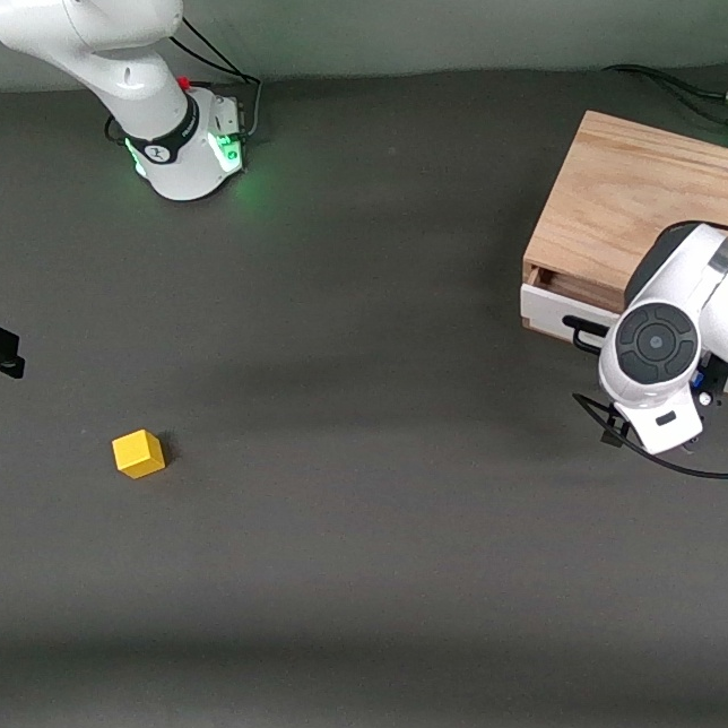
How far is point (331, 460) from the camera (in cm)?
109.5
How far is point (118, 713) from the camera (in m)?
0.980
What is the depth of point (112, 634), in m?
1.012
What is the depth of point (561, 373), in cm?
112.8
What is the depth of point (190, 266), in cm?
122.0
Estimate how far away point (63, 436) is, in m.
1.122
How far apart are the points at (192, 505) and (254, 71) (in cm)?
80.9
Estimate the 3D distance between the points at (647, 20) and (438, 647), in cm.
106.9
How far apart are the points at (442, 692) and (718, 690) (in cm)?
36.1
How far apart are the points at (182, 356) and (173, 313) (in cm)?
8.0
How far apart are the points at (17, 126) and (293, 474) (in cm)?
87.0
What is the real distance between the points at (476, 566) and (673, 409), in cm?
41.0
